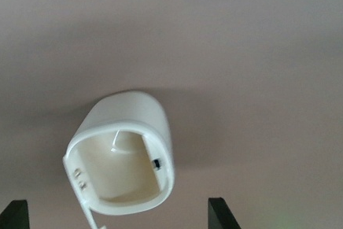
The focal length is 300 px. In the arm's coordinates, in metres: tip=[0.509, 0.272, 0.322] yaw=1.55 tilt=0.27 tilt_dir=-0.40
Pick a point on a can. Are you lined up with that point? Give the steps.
Can: at (139, 110)
Going straight down, the gripper lands at: (156, 47)
Error right in the picture ≈ -0.017 m
Error up in the picture ≈ -0.064 m
Picture right, in the arm's axes = (cos(yaw), sin(yaw)) = (cos(1.55), sin(1.55)) = (0.021, 1.000)
Picture up, in the arm's axes = (-sin(yaw), cos(yaw)) = (-1.000, 0.021)
Move = error right × picture right + error up × picture up = -0.017 × (0.021, 1.000) + (-0.064) × (-1.000, 0.021) = (0.064, -0.018) m
Target = tip + move = (0.509, 0.272) + (0.064, -0.018) = (0.573, 0.254) m
Distance to move = √(0.064² + (-0.018)²) = 0.066 m
Lined up (within 0.02 m)? 0.066 ≥ 0.02, so no
